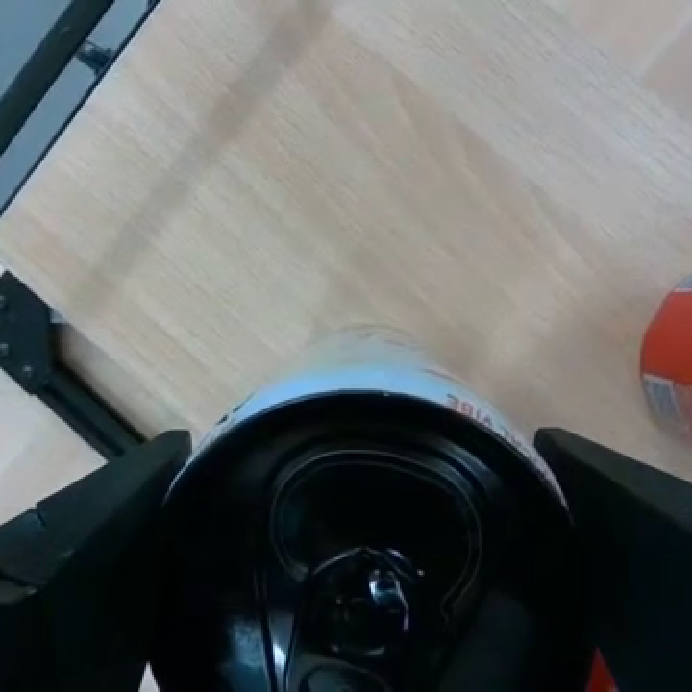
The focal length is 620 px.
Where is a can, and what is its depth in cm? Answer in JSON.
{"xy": [373, 537], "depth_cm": 8.0}
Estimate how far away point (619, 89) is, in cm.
21.0
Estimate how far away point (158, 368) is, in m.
0.236
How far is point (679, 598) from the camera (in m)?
0.071
